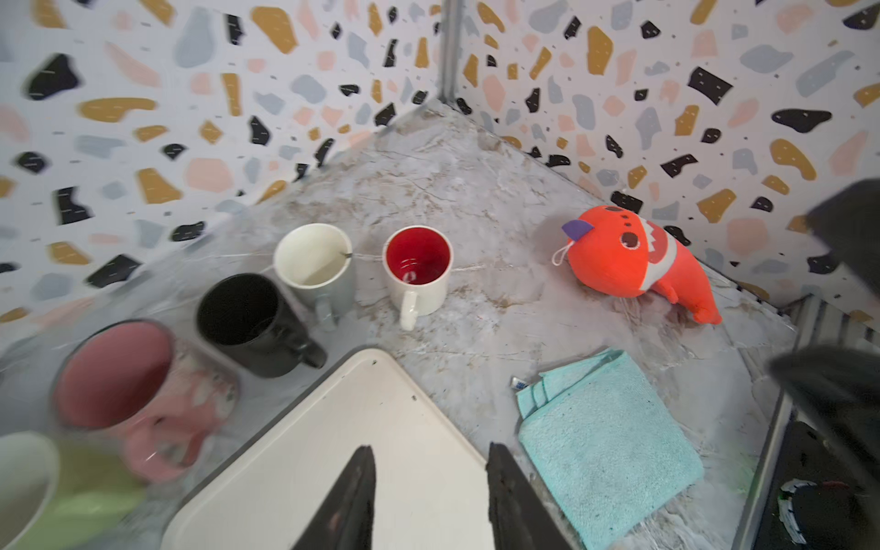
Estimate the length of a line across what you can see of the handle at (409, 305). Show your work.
Physical span ≈ 4.4 cm
Opposite edges: (409, 290), (409, 330)
Span in pixels = 330 - 290 = 40 px
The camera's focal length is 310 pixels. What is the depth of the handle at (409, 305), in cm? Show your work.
Distance from the camera = focal length · physical span / span in pixels = 310 · 4.4 / 40 = 34.1 cm
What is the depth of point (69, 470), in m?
0.238
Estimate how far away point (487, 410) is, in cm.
36.7
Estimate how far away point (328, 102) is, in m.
0.520
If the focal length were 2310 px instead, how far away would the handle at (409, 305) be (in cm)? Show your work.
Distance from the camera = focal length · physical span / span in pixels = 2310 · 4.4 / 40 = 254.1 cm
